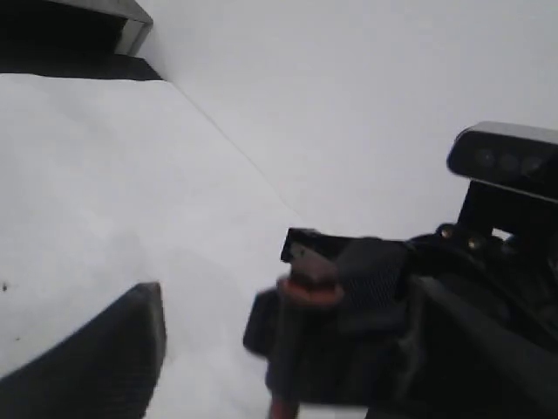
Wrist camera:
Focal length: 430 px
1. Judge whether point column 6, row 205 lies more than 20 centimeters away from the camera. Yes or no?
Yes.
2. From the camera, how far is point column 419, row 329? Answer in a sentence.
Point column 419, row 329 appears at a camera distance of 11 centimeters.
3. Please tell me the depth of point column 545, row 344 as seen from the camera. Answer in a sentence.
Point column 545, row 344 sits 16 centimeters from the camera.
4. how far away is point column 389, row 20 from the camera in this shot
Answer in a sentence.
Point column 389, row 20 lies at roughly 57 centimeters from the camera.
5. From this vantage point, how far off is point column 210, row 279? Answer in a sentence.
The distance from the camera to point column 210, row 279 comes out to 50 centimeters.
